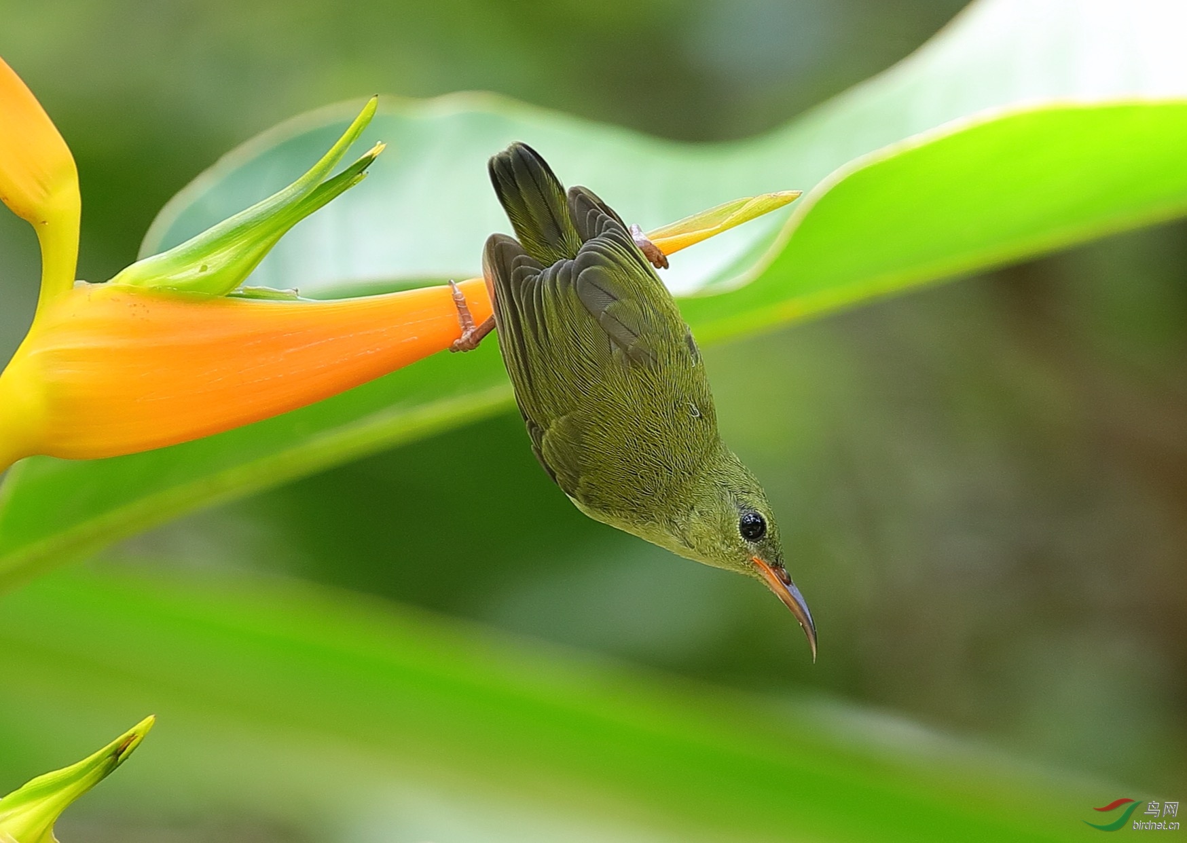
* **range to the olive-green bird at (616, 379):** 0.304 meters.
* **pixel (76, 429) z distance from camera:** 0.306 meters.
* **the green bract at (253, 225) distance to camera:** 0.305 meters.
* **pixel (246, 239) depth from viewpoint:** 0.306 meters.
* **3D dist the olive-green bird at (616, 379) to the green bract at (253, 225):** 0.067 meters.
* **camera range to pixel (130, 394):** 0.304 meters.
